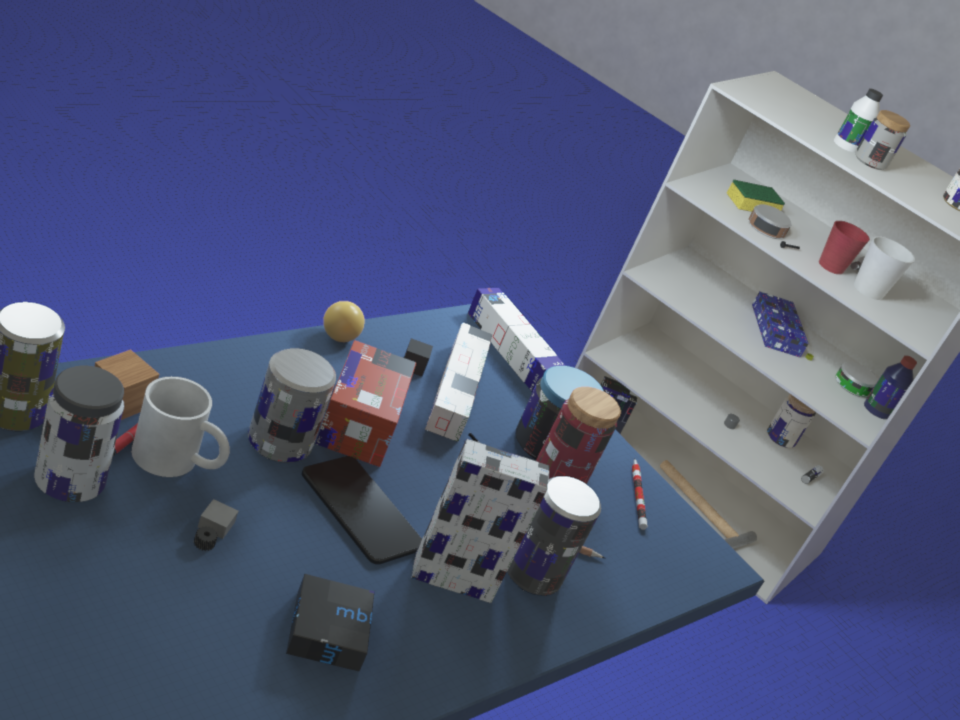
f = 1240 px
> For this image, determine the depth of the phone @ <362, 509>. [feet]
4.4
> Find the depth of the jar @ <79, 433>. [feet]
3.8
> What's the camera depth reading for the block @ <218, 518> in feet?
4.1
